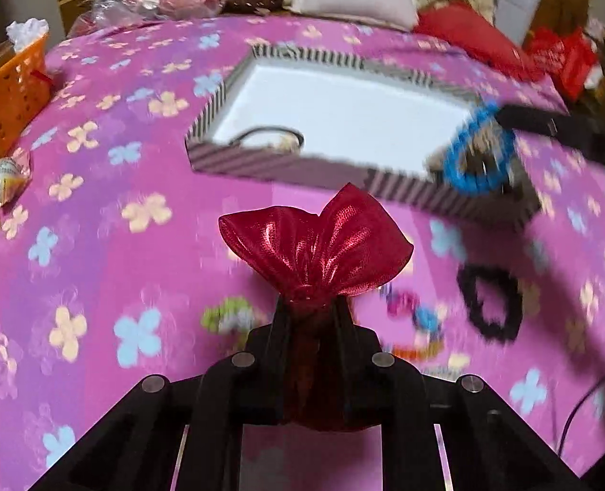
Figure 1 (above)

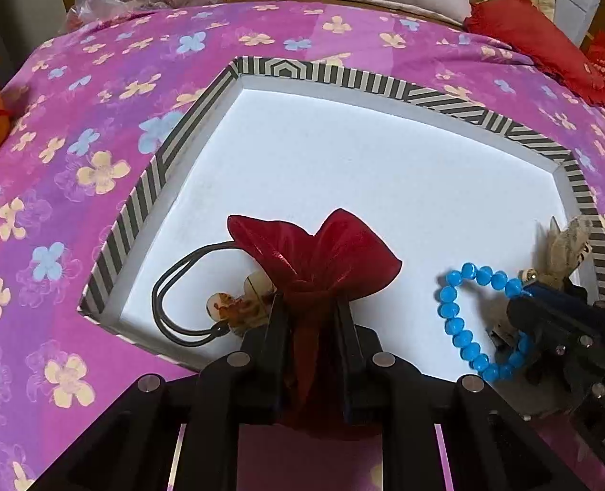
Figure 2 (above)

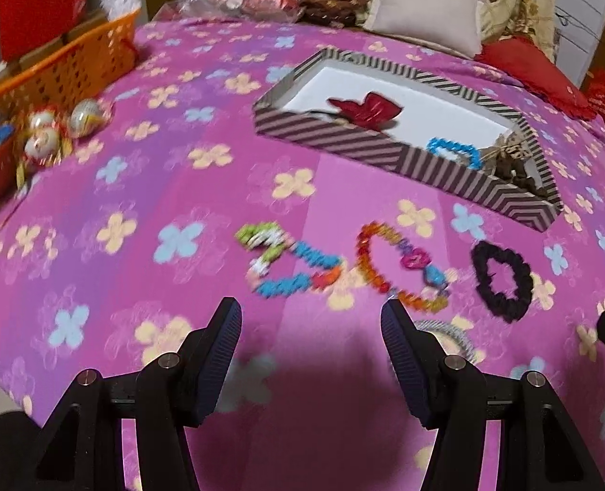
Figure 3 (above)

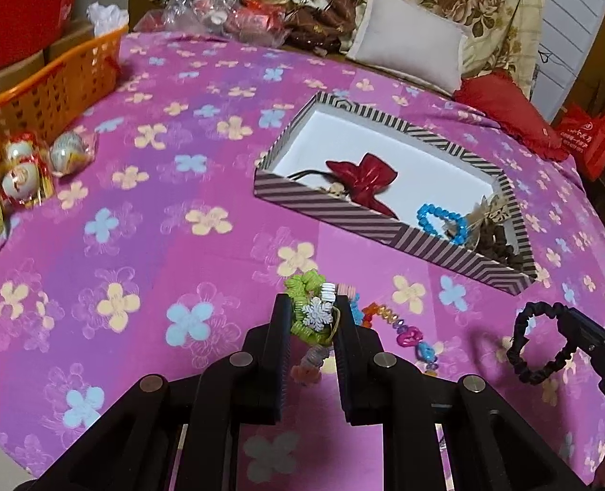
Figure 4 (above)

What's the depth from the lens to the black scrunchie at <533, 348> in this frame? Looks like 9.4 inches.
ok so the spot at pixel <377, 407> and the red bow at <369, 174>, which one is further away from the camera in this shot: My answer is the red bow at <369, 174>.
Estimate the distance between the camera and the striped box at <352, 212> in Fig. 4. The depth is 10.5 inches.
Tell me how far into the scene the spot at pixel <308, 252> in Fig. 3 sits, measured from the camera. Estimated at 8.0 inches.
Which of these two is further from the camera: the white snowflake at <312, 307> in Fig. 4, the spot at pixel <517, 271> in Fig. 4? the spot at pixel <517, 271> in Fig. 4
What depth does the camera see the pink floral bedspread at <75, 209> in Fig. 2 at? 7.0 inches or so.
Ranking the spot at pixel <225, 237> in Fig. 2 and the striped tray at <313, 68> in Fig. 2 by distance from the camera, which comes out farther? The striped tray at <313, 68> in Fig. 2 is farther.
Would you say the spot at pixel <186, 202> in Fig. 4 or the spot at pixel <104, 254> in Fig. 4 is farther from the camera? The farther one is the spot at pixel <186, 202> in Fig. 4.
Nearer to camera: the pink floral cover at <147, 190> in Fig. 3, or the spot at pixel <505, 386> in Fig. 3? The spot at pixel <505, 386> in Fig. 3 is nearer.
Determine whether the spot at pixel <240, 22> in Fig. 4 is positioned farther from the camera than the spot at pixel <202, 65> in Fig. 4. Yes.
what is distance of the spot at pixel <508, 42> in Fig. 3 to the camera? Depth: 24.2 inches.
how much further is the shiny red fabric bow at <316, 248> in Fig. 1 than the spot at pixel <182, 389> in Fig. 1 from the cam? Just about 1.9 inches.
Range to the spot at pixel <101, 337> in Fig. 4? About 7.0 inches from the camera.
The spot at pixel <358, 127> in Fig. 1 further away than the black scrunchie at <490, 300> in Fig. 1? Yes.
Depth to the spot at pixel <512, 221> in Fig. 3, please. The depth is 9.4 inches.
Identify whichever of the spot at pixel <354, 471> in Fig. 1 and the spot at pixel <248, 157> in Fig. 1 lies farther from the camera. The spot at pixel <248, 157> in Fig. 1 is the more distant one.
